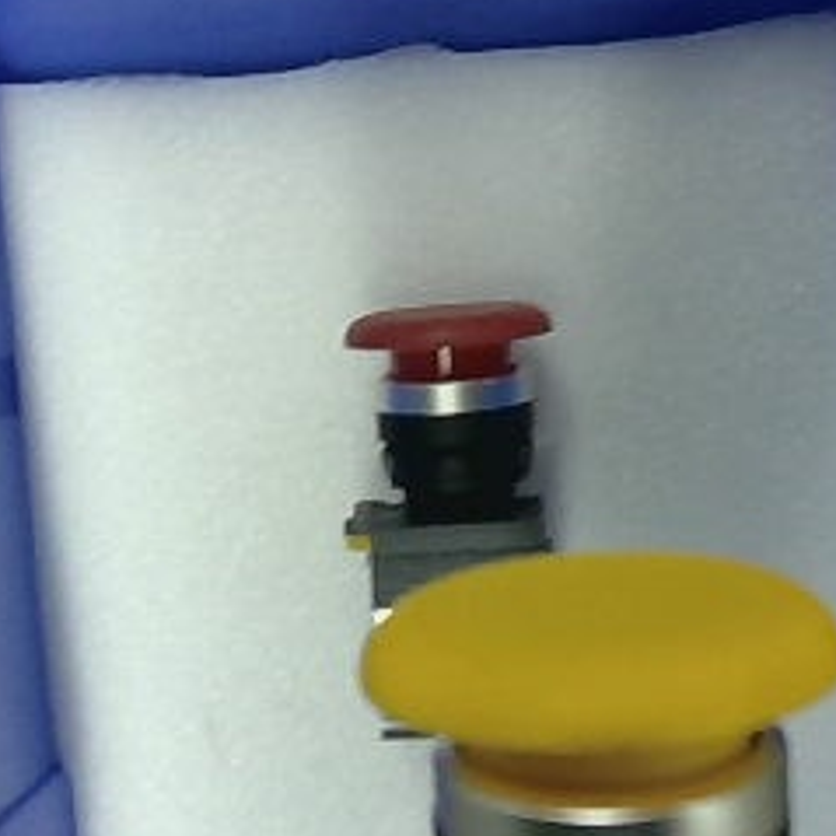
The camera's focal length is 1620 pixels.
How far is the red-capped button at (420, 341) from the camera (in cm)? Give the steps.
Physical size ≈ 3.1 cm
Edges: (348, 341), (515, 341)
Apparent size = 515 - 348 = 167 px
Distance = focal length · physical size / apparent size = 1620 · 3.1 / 167 = 30.1 cm
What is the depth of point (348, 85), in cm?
31.7
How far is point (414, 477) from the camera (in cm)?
29.6
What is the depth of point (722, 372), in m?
0.318
